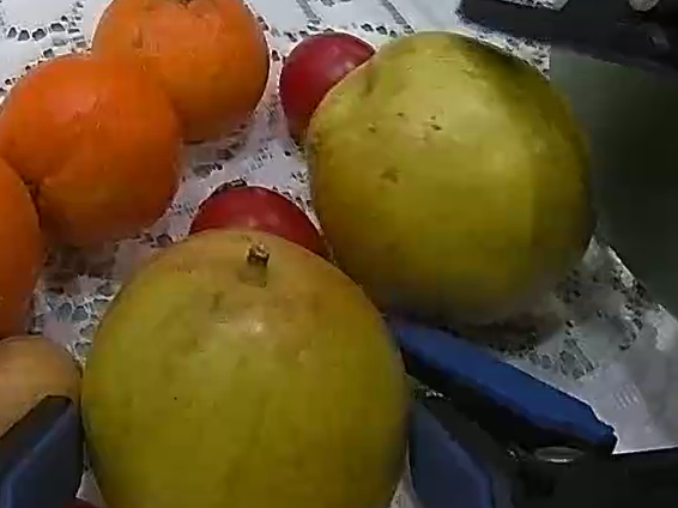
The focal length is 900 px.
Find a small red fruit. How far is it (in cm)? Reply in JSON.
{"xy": [234, 201], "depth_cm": 20.1}
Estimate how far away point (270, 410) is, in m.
0.123
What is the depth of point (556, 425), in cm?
15.8
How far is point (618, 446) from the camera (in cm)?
21.1
